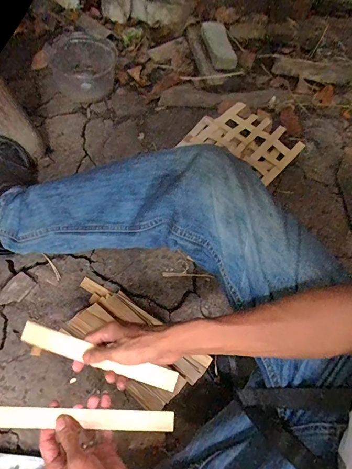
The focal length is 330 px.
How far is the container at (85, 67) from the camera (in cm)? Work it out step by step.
Opposite edges: (48, 60), (117, 60)
Actual size ≈ 18.8 cm
Size in the image = 117 − 48 = 69 px
Depth = focal length × actual size / size in the image = 330 × 18.8 / 69 = 89.9 cm
